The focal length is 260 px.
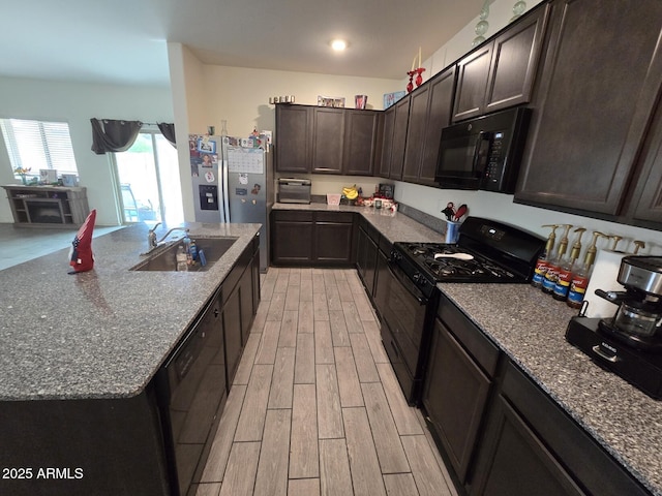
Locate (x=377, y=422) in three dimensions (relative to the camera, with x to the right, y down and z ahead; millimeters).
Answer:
(276, 1046, 1585)

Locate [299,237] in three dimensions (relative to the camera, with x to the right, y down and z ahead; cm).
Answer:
(-44, -15, 372)

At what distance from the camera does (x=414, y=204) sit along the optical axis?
11.1ft

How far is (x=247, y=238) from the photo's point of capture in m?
2.09

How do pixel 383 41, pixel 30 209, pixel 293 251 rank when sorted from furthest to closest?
pixel 30 209
pixel 293 251
pixel 383 41

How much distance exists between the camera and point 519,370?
2.87 feet

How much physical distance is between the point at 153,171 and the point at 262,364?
577 centimetres

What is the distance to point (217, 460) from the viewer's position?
1337 mm

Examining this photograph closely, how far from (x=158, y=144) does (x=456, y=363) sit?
6850 mm

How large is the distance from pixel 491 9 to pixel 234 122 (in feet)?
10.6

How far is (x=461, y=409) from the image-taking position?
1186 millimetres

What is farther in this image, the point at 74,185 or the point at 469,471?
the point at 74,185

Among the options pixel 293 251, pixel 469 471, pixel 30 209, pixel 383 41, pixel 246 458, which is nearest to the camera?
pixel 469 471

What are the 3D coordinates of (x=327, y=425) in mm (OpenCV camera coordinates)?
(-21, 1039, 1547)

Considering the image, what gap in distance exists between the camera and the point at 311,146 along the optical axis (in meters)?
3.71

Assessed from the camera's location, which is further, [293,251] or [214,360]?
[293,251]

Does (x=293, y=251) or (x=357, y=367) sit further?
(x=293, y=251)

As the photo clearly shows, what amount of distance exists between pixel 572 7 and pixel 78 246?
2428 millimetres

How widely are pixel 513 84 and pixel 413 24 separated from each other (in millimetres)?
1608

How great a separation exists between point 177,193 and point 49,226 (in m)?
2.62

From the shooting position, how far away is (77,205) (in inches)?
220

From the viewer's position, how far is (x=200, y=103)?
3.58m

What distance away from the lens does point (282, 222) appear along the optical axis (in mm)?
3652
